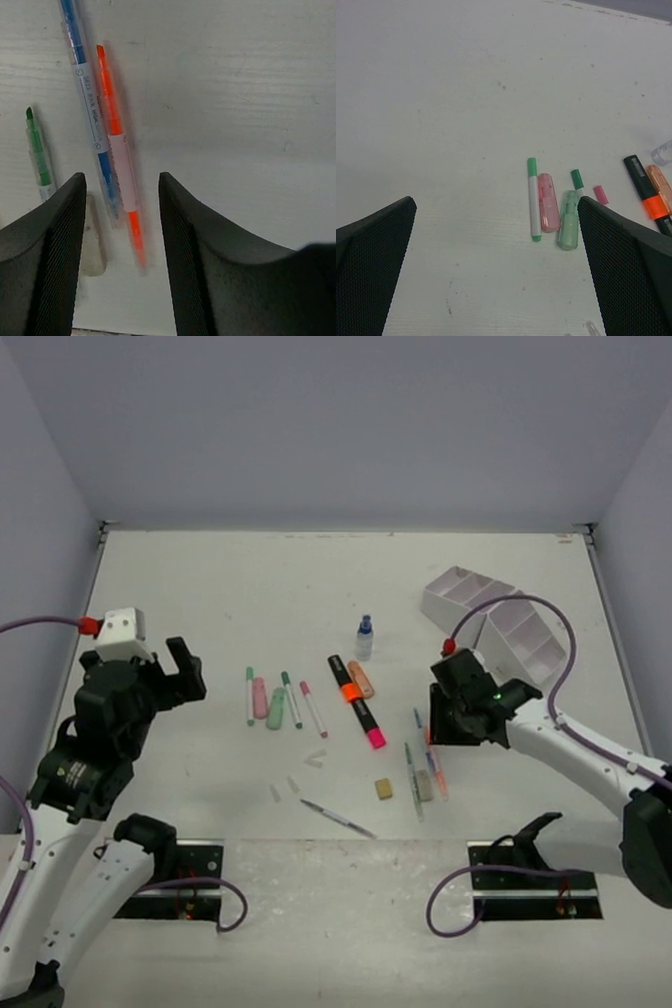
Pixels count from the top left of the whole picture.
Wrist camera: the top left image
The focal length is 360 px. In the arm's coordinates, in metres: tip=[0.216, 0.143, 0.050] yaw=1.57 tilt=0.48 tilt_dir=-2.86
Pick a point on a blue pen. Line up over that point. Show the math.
Blue pen: at (88, 102)
Spot straight below the gripper: (135, 130)
Gap right in the image ~ -0.024 m
Gap up in the image ~ 0.016 m
Image right, in the arm's axes = (cos(yaw), sin(yaw)) = (cos(1.57), sin(1.57)) = (0.001, 1.000)
Image up, in the arm's axes = (-sin(yaw), cos(yaw)) = (-1.000, 0.001)
Move = gap right * image right + gap up * image up = -0.024 * (0.001, 1.000) + 0.016 * (-1.000, 0.001) = (-0.016, -0.024) m
Goal = tip + move = (0.216, 0.143) + (-0.016, -0.024) = (0.200, 0.119) m
Distance to move = sqrt((-0.016)**2 + (-0.024)**2) = 0.029 m
Lined up before the move (within 0.02 m)? 0.029 >= 0.02, so no
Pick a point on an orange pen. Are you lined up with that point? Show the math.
Orange pen: at (114, 125)
Spot straight below the gripper: (135, 130)
Gap right in the image ~ -0.011 m
Gap up in the image ~ 0.004 m
Image right, in the arm's axes = (cos(yaw), sin(yaw)) = (cos(1.57), sin(1.57)) = (0.001, 1.000)
Image up, in the arm's axes = (-sin(yaw), cos(yaw)) = (-1.000, 0.001)
Move = gap right * image right + gap up * image up = -0.011 * (0.001, 1.000) + 0.004 * (-1.000, 0.001) = (-0.004, -0.011) m
Goal = tip + move = (0.216, 0.143) + (-0.004, -0.011) = (0.212, 0.132) m
Distance to move = sqrt((-0.004)**2 + (-0.011)**2) = 0.012 m
Lined up (within 0.02 m)? 0.012 < 0.02, so yes
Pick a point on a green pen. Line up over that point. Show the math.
Green pen: at (38, 148)
Spot straight below the gripper: (135, 130)
Gap right in the image ~ -0.053 m
Gap up in the image ~ -0.011 m
Image right, in the arm's axes = (cos(yaw), sin(yaw)) = (cos(1.57), sin(1.57)) = (0.001, 1.000)
Image up, in the arm's axes = (-sin(yaw), cos(yaw)) = (-1.000, 0.001)
Move = gap right * image right + gap up * image up = -0.053 * (0.001, 1.000) + (-0.011) * (-1.000, 0.001) = (0.011, -0.053) m
Goal = tip + move = (0.216, 0.143) + (0.011, -0.053) = (0.227, 0.090) m
Distance to move = sqrt(0.011**2 + (-0.053)**2) = 0.054 m
Lined up before the move (within 0.02 m)? 0.054 >= 0.02, so no
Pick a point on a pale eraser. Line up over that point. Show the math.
Pale eraser: at (93, 243)
Spot straight below the gripper: (135, 130)
Gap right in the image ~ -0.024 m
Gap up in the image ~ -0.073 m
Image right, in the arm's axes = (cos(yaw), sin(yaw)) = (cos(1.57), sin(1.57)) = (0.001, 1.000)
Image up, in the arm's axes = (-sin(yaw), cos(yaw)) = (-1.000, 0.001)
Move = gap right * image right + gap up * image up = -0.024 * (0.001, 1.000) + (-0.073) * (-1.000, 0.001) = (0.073, -0.024) m
Goal = tip + move = (0.216, 0.143) + (0.073, -0.024) = (0.289, 0.119) m
Distance to move = sqrt(0.073**2 + (-0.024)**2) = 0.077 m
Lined up before the move (within 0.02 m)? 0.077 >= 0.02, so no
